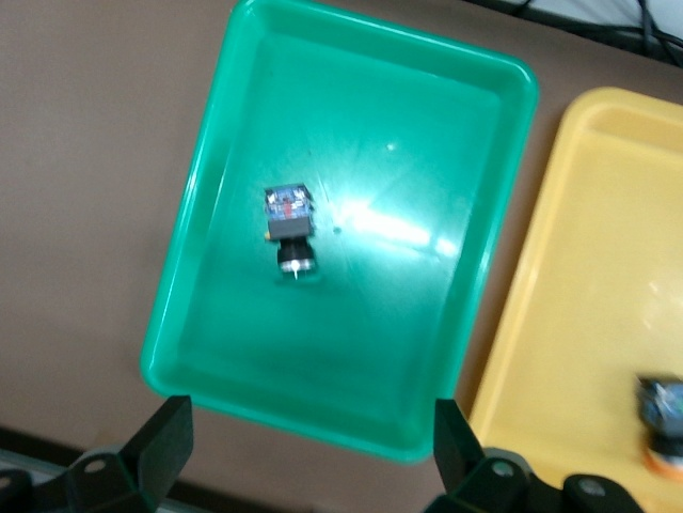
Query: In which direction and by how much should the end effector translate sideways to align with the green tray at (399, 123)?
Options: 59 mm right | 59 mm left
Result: 59 mm right
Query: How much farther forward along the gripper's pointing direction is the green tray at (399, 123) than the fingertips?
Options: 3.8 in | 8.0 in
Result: 8.0 in
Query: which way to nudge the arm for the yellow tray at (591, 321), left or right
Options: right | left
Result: right
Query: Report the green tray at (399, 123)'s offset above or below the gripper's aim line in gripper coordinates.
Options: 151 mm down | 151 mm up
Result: 151 mm up
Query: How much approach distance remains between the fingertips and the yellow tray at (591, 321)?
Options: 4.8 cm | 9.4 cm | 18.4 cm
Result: 18.4 cm
